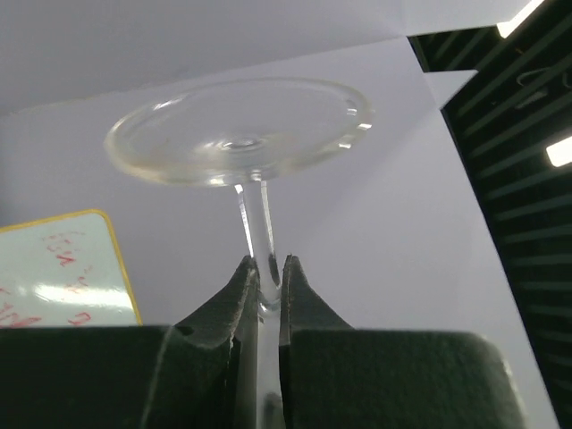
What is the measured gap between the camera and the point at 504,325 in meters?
0.68

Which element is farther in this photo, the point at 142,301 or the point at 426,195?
the point at 426,195

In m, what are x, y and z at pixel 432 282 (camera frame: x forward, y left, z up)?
(0.694, -0.285, -0.127)

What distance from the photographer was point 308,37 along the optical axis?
737mm

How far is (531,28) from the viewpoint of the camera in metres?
1.79

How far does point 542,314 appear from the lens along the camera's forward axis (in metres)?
2.11

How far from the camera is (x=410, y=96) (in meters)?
0.78

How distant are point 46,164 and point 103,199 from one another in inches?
5.61

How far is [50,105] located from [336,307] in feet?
2.41

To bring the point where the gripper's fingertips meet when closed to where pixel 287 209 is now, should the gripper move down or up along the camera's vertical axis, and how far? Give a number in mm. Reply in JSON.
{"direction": "up", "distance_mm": 38}

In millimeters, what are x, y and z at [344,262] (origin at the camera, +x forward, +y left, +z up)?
(696, -110, -86)

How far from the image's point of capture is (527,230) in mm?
2096

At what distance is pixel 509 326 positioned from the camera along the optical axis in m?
0.68

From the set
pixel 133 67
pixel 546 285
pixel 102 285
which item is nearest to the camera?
pixel 102 285

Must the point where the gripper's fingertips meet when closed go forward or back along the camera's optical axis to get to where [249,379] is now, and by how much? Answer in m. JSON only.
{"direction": "back", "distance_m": 0.071}

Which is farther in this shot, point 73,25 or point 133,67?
point 133,67

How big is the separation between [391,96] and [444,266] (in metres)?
0.39

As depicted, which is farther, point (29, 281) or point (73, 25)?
point (73, 25)

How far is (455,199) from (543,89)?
1.56 m

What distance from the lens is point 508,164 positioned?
82.45 inches

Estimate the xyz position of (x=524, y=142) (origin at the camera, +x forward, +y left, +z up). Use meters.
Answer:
(1.975, -1.341, 0.435)

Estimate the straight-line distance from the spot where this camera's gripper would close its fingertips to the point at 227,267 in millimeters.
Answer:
563

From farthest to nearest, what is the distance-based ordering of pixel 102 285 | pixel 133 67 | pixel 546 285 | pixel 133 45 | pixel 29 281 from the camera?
pixel 546 285 → pixel 133 67 → pixel 133 45 → pixel 102 285 → pixel 29 281

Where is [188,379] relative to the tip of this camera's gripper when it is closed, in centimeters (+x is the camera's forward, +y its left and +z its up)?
(-10.6, 0.6, -0.1)

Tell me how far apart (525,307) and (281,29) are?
92.81 inches

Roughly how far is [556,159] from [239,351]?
7.444ft

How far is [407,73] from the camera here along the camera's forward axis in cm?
78.9
